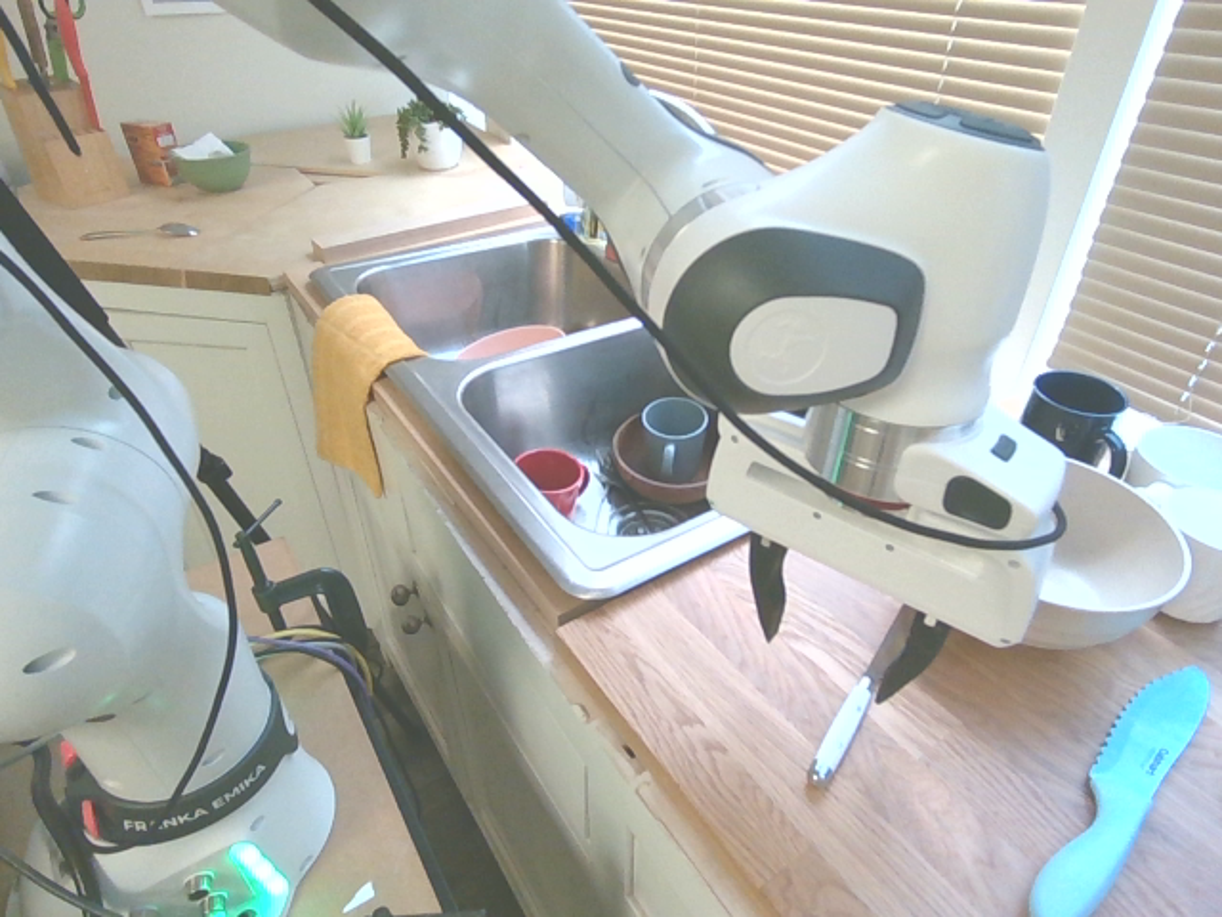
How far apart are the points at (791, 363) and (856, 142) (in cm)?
9.7
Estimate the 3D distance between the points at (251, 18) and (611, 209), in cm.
19.4
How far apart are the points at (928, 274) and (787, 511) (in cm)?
18.0
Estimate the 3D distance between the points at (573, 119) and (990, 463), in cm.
25.9
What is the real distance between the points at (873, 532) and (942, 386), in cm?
10.5
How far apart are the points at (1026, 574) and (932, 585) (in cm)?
5.4
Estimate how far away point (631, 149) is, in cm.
38.0
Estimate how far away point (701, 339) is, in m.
0.312
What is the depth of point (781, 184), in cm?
32.0
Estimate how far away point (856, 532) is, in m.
0.432
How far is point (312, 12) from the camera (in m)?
0.236
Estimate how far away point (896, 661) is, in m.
0.463
